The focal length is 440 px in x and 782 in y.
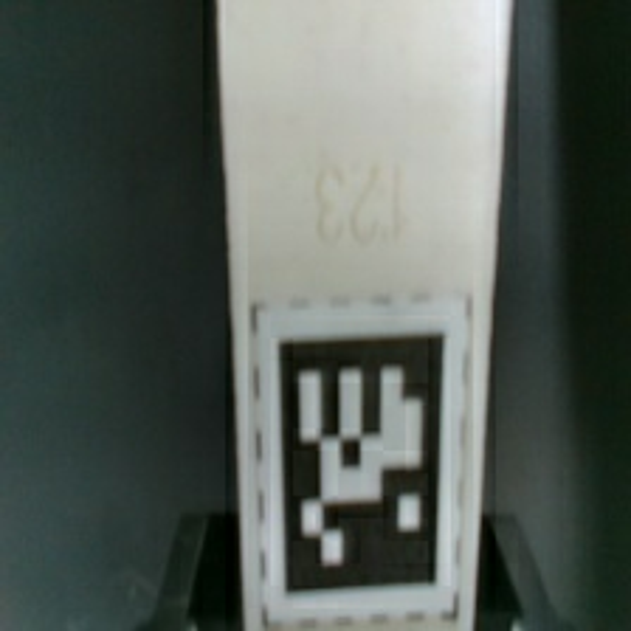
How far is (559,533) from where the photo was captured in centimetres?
9.2

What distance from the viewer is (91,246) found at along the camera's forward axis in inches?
3.34

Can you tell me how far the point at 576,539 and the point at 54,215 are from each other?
11.0 cm

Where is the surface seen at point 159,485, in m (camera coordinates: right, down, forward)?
(-0.034, 0.021, 0.094)

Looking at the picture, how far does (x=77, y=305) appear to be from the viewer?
0.286ft

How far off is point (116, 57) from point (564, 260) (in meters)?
0.083

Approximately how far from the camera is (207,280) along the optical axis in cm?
8.5

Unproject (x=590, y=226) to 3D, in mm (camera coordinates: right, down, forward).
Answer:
(49, -9, 81)

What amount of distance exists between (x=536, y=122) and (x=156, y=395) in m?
0.077

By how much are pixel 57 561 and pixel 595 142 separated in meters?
0.118

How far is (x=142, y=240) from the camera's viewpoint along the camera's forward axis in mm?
84

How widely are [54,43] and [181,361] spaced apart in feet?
0.127

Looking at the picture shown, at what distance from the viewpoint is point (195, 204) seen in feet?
0.272

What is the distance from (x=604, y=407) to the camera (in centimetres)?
8.7

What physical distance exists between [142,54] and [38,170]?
0.024m

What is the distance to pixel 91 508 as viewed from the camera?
0.095m

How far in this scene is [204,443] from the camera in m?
0.092

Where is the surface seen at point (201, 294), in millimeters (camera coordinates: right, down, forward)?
(-23, -2, 86)
